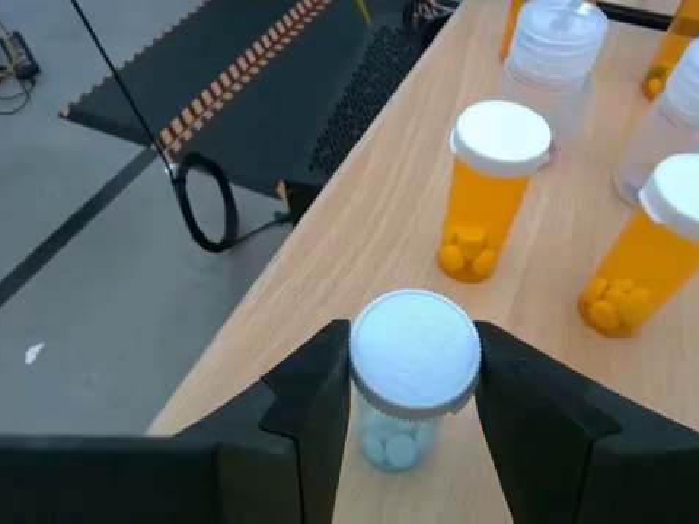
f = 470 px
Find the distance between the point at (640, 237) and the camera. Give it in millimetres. 126 mm
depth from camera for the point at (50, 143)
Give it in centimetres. 173.2 cm
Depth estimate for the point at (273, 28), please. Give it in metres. 2.145 m
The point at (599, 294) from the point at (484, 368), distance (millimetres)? 80 mm
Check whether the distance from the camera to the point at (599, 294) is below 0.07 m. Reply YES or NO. NO
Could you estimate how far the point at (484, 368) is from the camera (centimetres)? 9.3 cm
